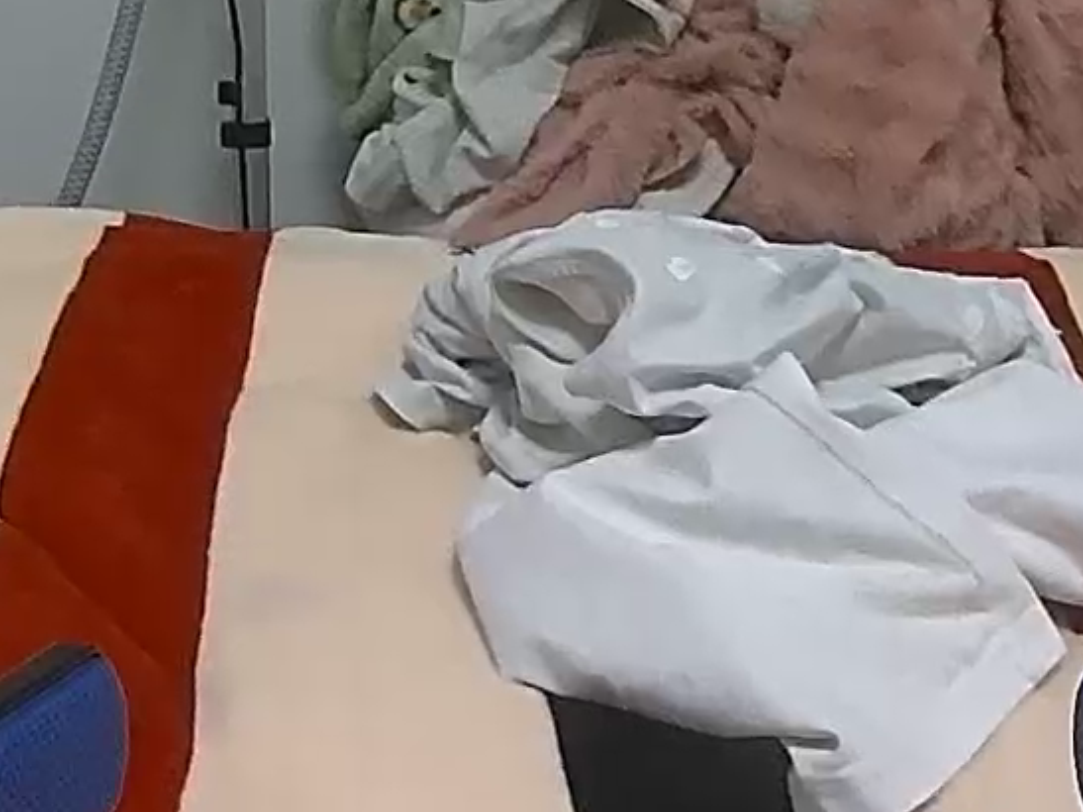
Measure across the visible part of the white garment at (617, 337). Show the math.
Physical span ≈ 24.6 cm
Edges: (397, 373), (975, 279)
Span in the image = √((975 − 397)² + (373 − 279)²) = 586 px
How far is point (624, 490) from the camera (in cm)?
47.7
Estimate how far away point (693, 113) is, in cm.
130.9
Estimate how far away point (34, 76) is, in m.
1.69
